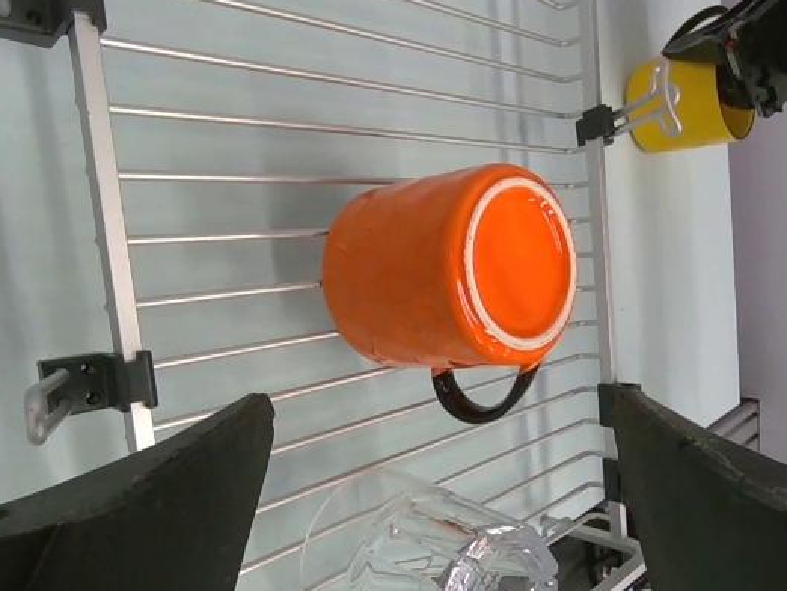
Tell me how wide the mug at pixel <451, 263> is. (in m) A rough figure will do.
about 0.11 m
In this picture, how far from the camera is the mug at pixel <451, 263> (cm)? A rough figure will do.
about 21 cm
